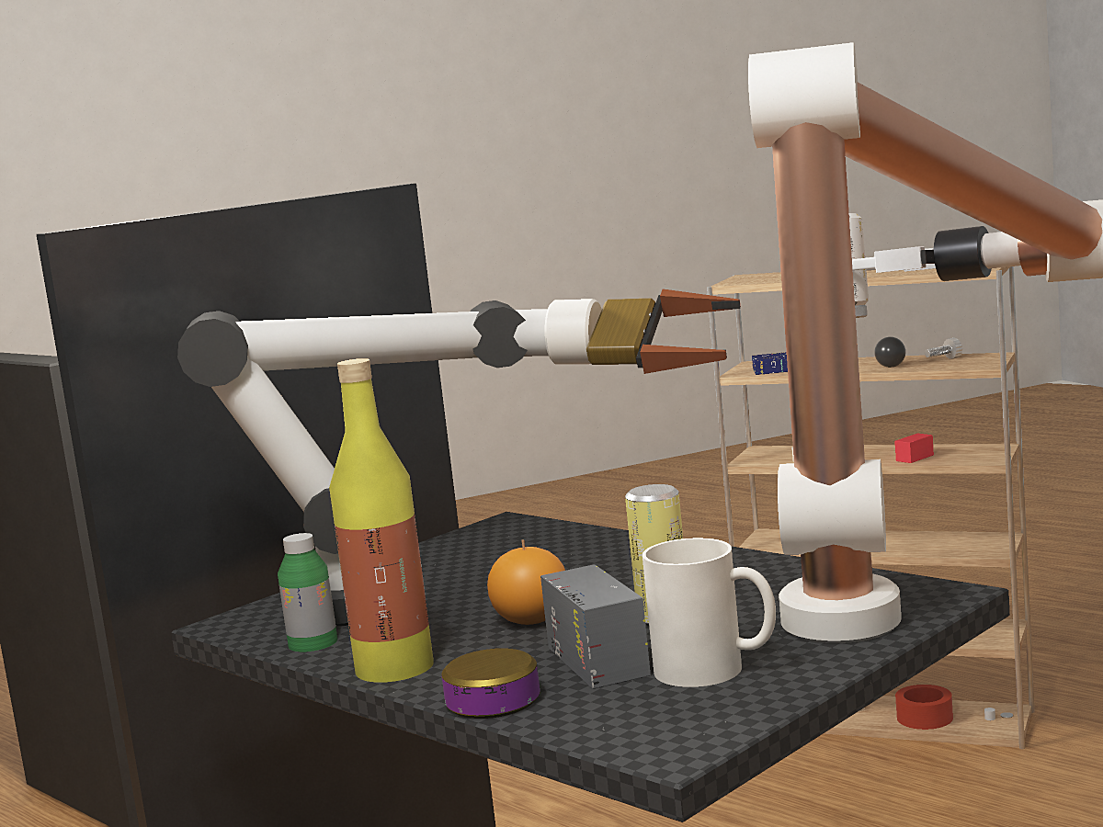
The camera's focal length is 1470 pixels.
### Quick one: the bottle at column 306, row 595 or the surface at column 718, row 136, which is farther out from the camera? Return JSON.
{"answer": "surface at column 718, row 136"}

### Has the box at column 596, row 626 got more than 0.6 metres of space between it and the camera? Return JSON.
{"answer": true}

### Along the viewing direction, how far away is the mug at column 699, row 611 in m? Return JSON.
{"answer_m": 1.28}

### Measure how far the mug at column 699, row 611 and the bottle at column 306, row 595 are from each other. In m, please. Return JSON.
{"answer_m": 0.43}

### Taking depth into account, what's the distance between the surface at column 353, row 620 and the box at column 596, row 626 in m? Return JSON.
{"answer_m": 0.24}

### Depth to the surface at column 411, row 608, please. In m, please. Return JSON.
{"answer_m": 1.38}

